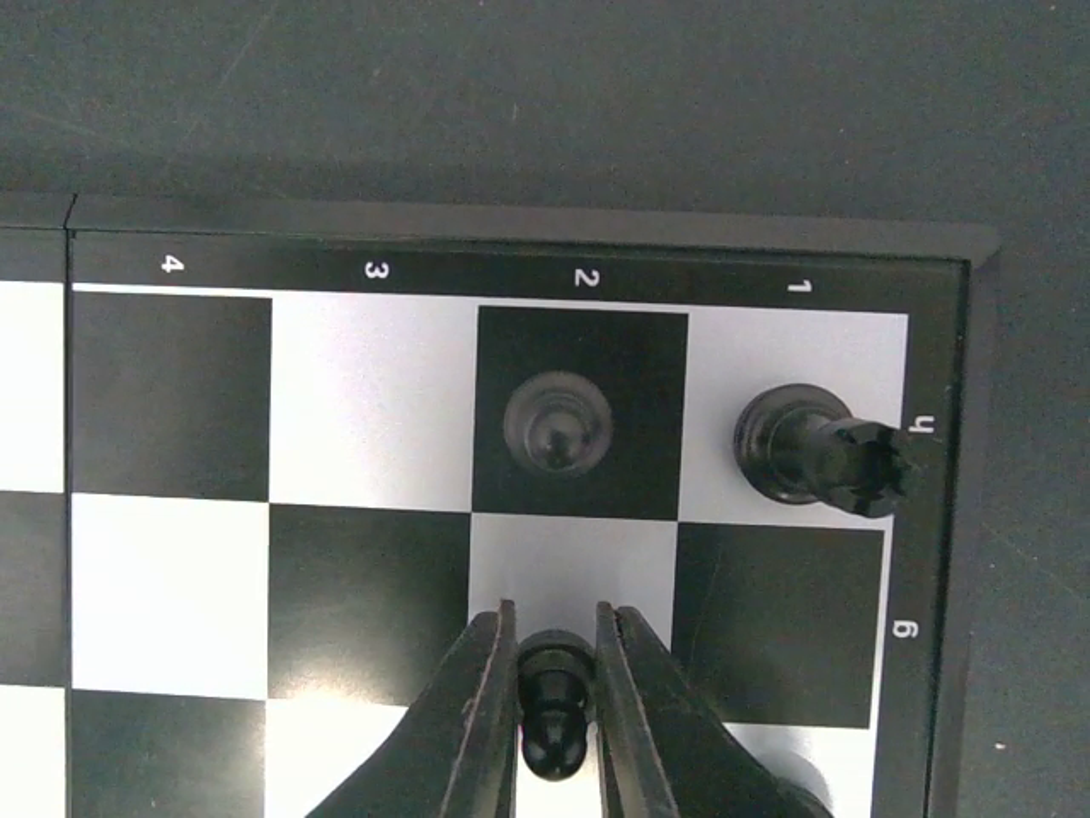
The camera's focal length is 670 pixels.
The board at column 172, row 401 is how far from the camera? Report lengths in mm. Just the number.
102

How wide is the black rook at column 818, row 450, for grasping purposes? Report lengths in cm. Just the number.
1.5

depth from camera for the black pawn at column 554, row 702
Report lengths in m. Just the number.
0.088

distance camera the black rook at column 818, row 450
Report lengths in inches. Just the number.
3.0

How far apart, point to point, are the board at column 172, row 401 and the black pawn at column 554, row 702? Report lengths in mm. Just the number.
72

